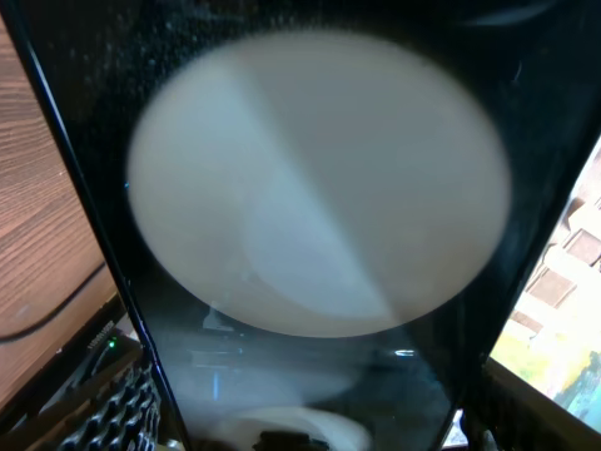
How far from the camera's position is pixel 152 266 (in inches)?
2.82

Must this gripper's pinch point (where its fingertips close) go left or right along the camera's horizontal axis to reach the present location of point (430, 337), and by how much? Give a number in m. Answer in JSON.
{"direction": "right", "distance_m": 0.022}

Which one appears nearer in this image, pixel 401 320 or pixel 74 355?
pixel 401 320

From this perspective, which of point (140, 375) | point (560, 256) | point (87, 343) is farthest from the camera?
point (560, 256)

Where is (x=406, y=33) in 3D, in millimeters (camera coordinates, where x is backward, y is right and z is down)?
(-49, 13, -24)

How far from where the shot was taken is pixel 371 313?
7.4 centimetres

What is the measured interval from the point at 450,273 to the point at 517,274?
11 mm

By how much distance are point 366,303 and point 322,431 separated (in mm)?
42

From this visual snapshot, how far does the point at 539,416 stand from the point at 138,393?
2.84 inches

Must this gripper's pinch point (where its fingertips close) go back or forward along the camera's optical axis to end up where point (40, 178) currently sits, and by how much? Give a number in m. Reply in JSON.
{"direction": "forward", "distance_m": 0.178}

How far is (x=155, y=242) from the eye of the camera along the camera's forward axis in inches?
2.71

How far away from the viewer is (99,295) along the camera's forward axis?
454 millimetres

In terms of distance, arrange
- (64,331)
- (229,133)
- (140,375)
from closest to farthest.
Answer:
(229,133)
(140,375)
(64,331)

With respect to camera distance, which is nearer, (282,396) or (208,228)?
(208,228)

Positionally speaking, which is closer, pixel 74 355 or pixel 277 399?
pixel 277 399

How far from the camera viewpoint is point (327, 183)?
0.061m

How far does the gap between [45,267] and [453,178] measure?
0.350 m

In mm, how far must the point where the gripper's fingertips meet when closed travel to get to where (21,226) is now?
262

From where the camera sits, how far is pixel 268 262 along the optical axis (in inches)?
2.75

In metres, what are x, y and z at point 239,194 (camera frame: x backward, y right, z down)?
(-0.063, -0.009, -0.005)

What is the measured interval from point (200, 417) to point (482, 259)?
0.073 m

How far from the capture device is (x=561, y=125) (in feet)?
0.169

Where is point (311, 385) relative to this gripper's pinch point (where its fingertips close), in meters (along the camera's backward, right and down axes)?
(0.008, -0.001, 0.000)

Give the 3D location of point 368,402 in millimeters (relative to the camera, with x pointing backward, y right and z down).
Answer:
(-89, 15, 39)

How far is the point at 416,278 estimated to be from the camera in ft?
0.226

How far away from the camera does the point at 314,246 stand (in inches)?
2.65

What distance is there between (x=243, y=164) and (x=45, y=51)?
2.8 centimetres
